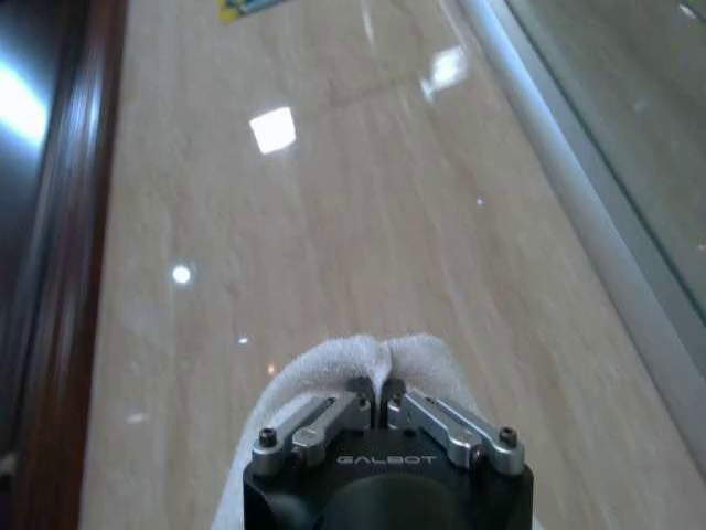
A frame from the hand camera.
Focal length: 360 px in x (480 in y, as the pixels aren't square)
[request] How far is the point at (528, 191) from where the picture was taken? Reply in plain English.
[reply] In camera coordinates, the point at (528, 191) has a depth of 322 millimetres.
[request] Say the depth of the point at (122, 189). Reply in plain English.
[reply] Seen from the camera, the point at (122, 189) lies at a depth of 365 millimetres.
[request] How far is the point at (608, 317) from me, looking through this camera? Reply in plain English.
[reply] The estimated depth of the point at (608, 317) from the camera is 279 millimetres.
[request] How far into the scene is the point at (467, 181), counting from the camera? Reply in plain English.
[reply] From the viewpoint of this photo, the point at (467, 181) is 332 millimetres away.
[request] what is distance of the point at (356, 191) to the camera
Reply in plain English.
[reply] The point at (356, 191) is at a depth of 338 millimetres.
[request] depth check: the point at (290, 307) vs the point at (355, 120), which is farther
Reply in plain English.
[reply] Comparing the point at (355, 120) and the point at (290, 307), the more distant object is the point at (355, 120).
